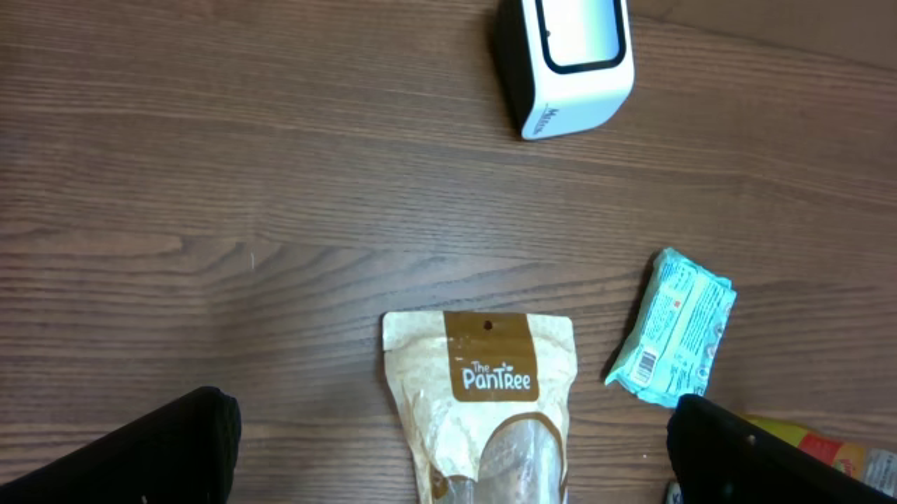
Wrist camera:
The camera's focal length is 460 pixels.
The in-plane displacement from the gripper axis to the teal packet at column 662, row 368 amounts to 16.8cm to the right and 16.8cm down.
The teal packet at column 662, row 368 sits 31.8cm from the gripper's fingertips.
